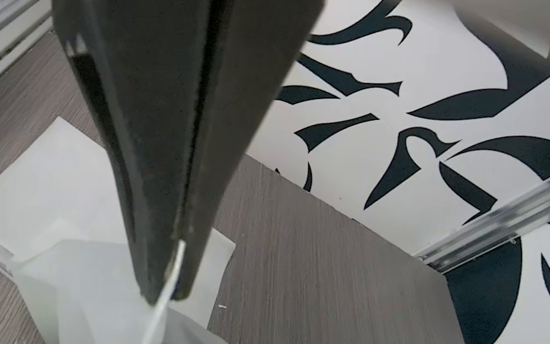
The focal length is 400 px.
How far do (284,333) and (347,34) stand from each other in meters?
0.36

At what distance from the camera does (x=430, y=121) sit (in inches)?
25.61

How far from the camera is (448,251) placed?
2.524ft

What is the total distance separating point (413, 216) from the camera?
754mm

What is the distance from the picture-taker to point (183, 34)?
7.0cm

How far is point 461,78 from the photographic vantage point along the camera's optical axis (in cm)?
61.2

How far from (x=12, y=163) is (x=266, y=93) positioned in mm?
367

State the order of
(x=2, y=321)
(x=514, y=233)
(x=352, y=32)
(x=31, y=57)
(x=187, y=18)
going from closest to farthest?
1. (x=187, y=18)
2. (x=2, y=321)
3. (x=31, y=57)
4. (x=352, y=32)
5. (x=514, y=233)

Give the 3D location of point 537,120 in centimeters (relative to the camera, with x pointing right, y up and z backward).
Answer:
(32.3, 6.7, -64.5)

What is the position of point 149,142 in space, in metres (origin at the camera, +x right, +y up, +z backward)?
(-0.025, 0.006, -0.077)

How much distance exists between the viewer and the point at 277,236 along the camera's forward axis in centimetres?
55.3

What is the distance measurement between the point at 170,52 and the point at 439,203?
2.350 feet

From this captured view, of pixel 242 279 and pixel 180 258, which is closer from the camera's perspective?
pixel 180 258

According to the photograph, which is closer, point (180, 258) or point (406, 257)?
point (180, 258)

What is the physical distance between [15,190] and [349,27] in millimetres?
457

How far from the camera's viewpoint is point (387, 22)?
22.32 inches

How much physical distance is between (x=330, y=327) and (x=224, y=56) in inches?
19.23

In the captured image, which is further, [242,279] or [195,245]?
[242,279]

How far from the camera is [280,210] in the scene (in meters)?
0.59

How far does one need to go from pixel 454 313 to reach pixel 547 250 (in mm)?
144

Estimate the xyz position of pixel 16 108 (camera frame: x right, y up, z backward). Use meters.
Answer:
(-0.284, 0.065, -0.382)

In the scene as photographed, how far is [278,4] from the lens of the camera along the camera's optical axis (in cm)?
7.8

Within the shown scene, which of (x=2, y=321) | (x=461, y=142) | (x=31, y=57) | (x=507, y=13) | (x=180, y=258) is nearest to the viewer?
(x=507, y=13)
